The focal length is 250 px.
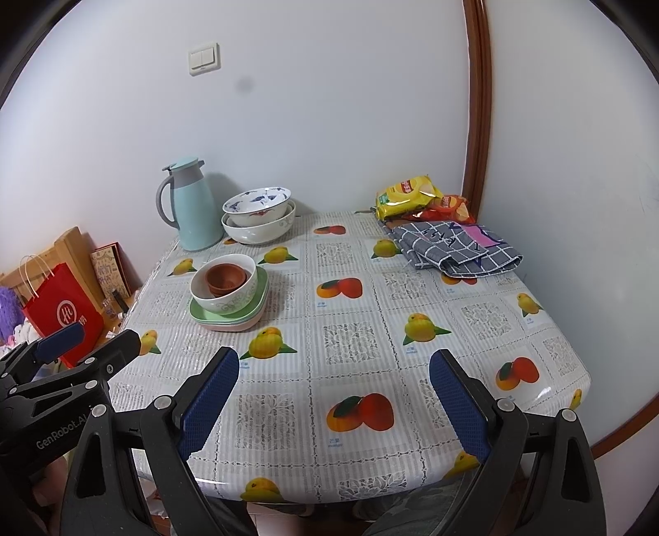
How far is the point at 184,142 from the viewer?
551 mm

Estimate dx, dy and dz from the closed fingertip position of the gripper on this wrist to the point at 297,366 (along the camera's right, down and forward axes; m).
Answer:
(-0.053, 0.083, 0.212)

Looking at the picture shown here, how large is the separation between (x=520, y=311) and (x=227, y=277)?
1.786 feet

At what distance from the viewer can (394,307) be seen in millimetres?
428

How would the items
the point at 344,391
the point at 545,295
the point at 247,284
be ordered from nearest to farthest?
the point at 344,391 → the point at 247,284 → the point at 545,295

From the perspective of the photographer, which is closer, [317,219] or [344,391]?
[344,391]

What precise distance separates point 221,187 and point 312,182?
10.71 inches

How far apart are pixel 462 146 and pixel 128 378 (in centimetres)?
104.5

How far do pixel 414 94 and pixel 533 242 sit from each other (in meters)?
0.53

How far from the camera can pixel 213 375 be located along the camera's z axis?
8.7 centimetres

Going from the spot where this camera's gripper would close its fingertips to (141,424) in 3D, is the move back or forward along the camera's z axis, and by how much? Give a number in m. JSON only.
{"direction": "back", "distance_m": 0.074}

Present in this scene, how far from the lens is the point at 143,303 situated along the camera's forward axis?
1.455 feet

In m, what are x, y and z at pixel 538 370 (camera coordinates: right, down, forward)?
(0.320, 0.141, 0.286)

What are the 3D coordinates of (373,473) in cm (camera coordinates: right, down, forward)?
(4.3, 21.4, 22.2)

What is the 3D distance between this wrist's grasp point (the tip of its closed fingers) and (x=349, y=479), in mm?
203

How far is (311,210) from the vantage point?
2.457 ft

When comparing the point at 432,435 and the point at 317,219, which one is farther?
the point at 317,219

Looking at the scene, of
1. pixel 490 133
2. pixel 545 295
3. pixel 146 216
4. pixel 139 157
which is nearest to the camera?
pixel 545 295

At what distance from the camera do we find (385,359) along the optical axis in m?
0.34

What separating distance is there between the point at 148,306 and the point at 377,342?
471 millimetres

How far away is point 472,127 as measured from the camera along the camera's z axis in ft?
2.01

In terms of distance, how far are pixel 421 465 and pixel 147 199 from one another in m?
0.93

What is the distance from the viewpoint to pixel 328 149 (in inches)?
25.44

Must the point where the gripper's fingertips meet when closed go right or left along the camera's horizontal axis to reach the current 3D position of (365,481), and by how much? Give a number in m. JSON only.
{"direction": "right", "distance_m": 0.032}

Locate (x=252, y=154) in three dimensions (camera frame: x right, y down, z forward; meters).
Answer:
(-0.230, -0.351, 0.619)

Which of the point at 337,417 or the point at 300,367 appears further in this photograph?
the point at 300,367

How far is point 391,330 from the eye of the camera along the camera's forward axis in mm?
387
